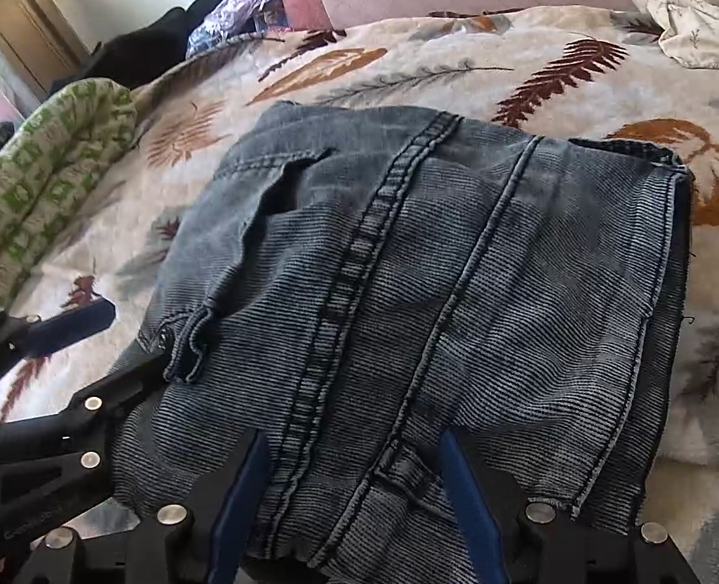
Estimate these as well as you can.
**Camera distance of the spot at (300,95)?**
About 0.393 m

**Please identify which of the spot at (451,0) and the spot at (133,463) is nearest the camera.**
The spot at (133,463)

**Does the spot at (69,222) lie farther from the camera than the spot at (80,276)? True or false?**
True

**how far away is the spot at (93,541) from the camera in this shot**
About 0.059 m

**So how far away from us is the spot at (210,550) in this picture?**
About 0.060 m

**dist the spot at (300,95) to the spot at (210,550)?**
About 0.424 m

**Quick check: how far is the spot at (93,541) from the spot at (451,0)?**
About 0.606 m

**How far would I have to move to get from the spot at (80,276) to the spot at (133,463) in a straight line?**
About 0.284 m

